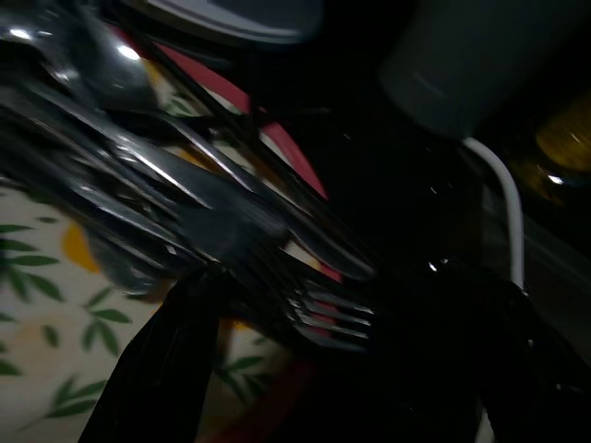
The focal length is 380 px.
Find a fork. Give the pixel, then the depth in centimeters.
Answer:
[345,318], 15.0 centimeters

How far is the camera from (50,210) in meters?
0.125

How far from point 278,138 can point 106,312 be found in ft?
0.432

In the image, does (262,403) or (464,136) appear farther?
(464,136)

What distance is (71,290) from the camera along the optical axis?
0.376 feet

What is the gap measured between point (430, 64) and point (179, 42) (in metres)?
0.199

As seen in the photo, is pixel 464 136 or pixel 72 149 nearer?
pixel 72 149

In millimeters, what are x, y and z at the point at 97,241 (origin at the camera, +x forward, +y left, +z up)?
(123, 67, -7)

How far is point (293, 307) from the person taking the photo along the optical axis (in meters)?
0.137

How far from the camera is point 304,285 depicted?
144mm

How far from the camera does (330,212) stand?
0.177 meters

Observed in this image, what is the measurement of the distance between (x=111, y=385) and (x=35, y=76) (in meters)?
0.124

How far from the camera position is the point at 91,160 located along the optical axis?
0.129 metres

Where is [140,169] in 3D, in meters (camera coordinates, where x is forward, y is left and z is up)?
(0.134, 0.057, 0.018)

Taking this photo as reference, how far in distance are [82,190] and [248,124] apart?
0.085 meters

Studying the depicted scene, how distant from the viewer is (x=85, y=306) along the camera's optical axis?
0.368 ft

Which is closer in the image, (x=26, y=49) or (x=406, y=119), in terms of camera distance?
(x=26, y=49)

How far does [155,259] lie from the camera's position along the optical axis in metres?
0.124
